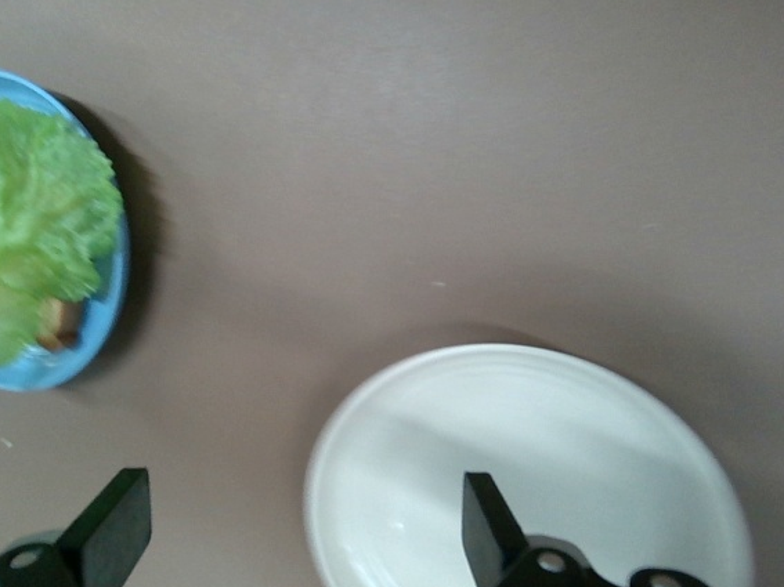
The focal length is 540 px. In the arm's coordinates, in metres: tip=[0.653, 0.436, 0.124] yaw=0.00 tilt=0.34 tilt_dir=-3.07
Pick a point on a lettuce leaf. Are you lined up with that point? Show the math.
Lettuce leaf: at (36, 228)
Where the gripper would land: (392, 384)
Offset right in the image: about -0.198 m
Offset up in the image: about 0.077 m
Image right, in the arm's axes = (cos(yaw), sin(yaw)) = (cos(0.00), sin(0.00)) = (1.000, 0.000)
Image up, in the arm's axes = (-sin(yaw), cos(yaw)) = (0.000, 1.000)
Move = offset right * image right + offset up * image up = -0.198 * (1.000, 0.000) + 0.077 * (0.000, 1.000) = (-0.198, 0.077) m
Goal = tip + move = (0.653, 0.436) + (-0.198, 0.077) = (0.455, 0.513) m
Length of the move = sqrt((-0.198)^2 + 0.077^2) = 0.212 m
Lined up (within 0.02 m)? 0.212 >= 0.02, so no
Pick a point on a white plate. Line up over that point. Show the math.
White plate: at (599, 470)
Where the gripper would land: (392, 384)
Offset right in the image: about 0.096 m
Offset up in the image: about -0.039 m
Image right, in the arm's axes = (cos(yaw), sin(yaw)) = (cos(0.00), sin(0.00)) = (1.000, 0.000)
Image up, in the arm's axes = (-sin(yaw), cos(yaw)) = (0.000, 1.000)
Move = offset right * image right + offset up * image up = 0.096 * (1.000, 0.000) + (-0.039) * (0.000, 1.000) = (0.096, -0.039) m
Goal = tip + move = (0.653, 0.436) + (0.096, -0.039) = (0.749, 0.397) m
Length of the move = sqrt(0.096^2 + (-0.039)^2) = 0.104 m
Lined up before moving (within 0.02 m)? 0.104 >= 0.02, so no
